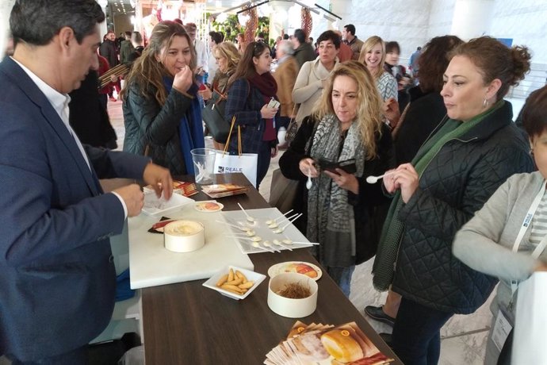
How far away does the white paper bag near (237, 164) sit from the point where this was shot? Around 2.35 m.
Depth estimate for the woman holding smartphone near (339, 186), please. Roughly 1.91 m from the viewpoint.
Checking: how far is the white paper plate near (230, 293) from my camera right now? Estimated at 1.28 m.
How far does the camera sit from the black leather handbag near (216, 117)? 3.26 m.
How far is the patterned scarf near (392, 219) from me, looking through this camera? Somewhere near 1.79 m.
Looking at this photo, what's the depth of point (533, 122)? 1.23 m from the camera.
